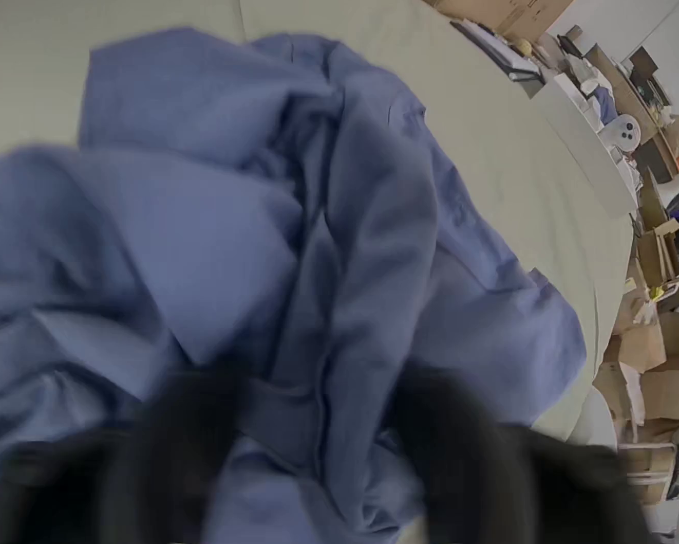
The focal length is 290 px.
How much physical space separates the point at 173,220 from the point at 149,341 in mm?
47

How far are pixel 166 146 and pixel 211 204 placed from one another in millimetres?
61

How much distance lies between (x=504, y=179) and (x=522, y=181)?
3.6 cm

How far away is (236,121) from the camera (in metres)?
0.140

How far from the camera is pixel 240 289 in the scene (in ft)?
0.364

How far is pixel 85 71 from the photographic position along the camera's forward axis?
0.399ft

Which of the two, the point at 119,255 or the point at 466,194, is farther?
the point at 466,194

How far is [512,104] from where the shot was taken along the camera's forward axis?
0.336 meters

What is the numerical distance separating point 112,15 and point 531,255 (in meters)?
0.458

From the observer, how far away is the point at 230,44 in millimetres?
158

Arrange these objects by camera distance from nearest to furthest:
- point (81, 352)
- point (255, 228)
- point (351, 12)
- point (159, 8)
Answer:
point (81, 352)
point (255, 228)
point (159, 8)
point (351, 12)

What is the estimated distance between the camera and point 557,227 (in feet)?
0.893

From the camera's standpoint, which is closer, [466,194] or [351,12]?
[466,194]

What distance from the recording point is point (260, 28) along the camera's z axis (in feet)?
0.625

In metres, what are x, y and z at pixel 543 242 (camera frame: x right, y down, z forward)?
(0.207, -0.022, 0.251)

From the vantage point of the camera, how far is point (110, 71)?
0.411 feet

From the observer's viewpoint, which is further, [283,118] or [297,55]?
[297,55]

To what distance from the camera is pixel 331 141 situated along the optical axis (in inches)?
6.02

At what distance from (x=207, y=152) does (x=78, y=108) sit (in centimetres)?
11.0

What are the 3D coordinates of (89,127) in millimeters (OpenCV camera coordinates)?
(-148, -81, 114)

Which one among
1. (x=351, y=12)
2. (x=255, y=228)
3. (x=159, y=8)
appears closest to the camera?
(x=255, y=228)

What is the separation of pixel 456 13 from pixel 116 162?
0.673 meters

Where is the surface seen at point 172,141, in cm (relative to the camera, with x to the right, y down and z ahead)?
(-8.9, -6.7, 12.7)
